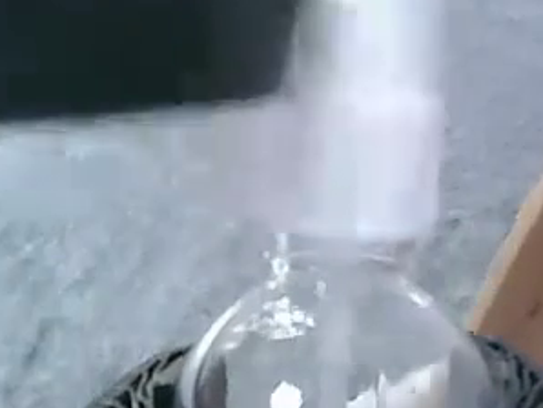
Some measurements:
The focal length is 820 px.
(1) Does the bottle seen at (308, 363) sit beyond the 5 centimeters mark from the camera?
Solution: Yes
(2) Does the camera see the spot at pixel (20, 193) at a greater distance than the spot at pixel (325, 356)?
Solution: Yes
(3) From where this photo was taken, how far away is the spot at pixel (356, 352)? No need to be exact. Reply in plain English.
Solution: From where the picture was taken, the spot at pixel (356, 352) is about 11 centimeters away.
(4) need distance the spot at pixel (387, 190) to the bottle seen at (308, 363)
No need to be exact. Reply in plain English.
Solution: The Euclidean distance from the spot at pixel (387, 190) to the bottle seen at (308, 363) measures 3 centimeters.
